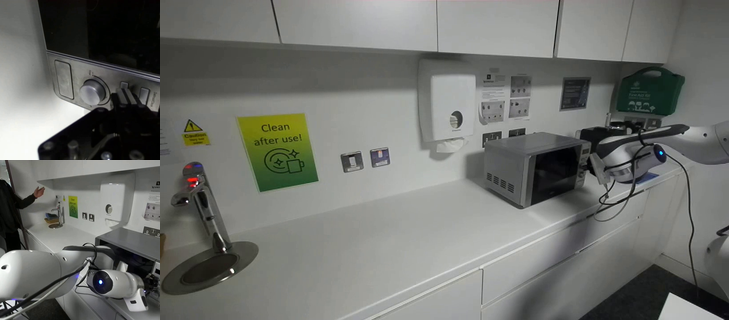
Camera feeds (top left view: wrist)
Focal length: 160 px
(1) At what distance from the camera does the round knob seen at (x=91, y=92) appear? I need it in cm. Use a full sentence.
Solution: Relative to the camera, the round knob seen at (x=91, y=92) sits at a depth of 18.4 cm.
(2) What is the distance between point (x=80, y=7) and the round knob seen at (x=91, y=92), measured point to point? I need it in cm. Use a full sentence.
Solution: The direct distance between point (x=80, y=7) and the round knob seen at (x=91, y=92) works out to 8.8 cm.
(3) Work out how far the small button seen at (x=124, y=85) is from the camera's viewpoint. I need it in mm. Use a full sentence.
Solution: The small button seen at (x=124, y=85) is at a depth of 162 mm.
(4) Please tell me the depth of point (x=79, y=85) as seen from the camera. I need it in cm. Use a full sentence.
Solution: Seen from the camera, point (x=79, y=85) lies at a depth of 20.4 cm.
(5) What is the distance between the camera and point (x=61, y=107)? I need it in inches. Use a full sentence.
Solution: Relative to the camera, point (x=61, y=107) sits at a depth of 11.5 in.
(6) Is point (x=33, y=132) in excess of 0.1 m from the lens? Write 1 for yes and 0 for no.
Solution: 1
